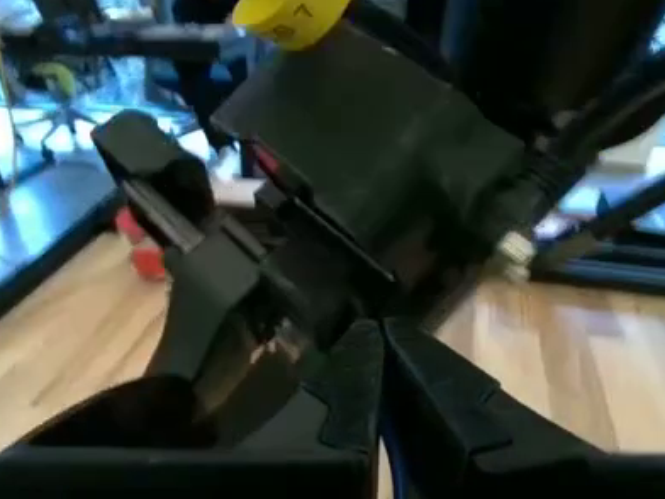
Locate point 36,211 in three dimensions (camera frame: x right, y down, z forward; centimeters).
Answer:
(-142.0, -18.3, 258.5)

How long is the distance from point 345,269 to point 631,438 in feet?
1.153

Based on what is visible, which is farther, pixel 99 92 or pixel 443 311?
pixel 99 92

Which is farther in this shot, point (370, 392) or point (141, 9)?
point (141, 9)

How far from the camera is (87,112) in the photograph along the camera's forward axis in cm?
330.6

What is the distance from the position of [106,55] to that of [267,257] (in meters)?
1.991

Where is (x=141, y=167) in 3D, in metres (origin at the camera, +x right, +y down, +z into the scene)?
(-0.057, -0.025, 0.163)

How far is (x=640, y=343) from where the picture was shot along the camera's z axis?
1.595 feet

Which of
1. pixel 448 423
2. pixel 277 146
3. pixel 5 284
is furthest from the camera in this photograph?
pixel 5 284

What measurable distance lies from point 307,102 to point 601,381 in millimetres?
406

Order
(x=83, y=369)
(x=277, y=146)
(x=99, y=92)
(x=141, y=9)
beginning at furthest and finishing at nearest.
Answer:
(x=99, y=92) > (x=141, y=9) > (x=83, y=369) > (x=277, y=146)

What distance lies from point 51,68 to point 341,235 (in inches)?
132.78

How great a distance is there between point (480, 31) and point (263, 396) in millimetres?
112

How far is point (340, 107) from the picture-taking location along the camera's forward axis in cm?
13.4

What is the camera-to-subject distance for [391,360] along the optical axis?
0.285ft

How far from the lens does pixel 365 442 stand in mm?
61

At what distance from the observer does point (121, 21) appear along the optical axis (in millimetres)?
1996

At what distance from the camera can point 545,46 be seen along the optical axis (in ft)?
0.458

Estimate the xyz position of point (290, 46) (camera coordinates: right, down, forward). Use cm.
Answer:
(-1.1, -5.3, 14.3)

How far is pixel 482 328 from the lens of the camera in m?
0.504

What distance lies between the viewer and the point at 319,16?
0.449ft

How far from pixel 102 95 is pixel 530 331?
3.388 metres
